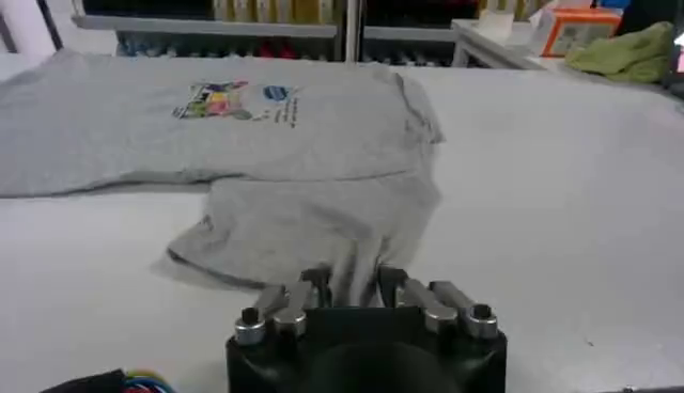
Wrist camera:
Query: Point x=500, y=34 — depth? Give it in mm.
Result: about 1006 mm
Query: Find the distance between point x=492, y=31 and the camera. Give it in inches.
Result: about 40.5 in
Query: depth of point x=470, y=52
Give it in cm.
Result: about 109.9 cm
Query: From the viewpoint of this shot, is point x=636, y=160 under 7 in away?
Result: no
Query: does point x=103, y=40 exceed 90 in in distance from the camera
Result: no
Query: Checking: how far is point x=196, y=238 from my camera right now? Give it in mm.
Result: about 250 mm
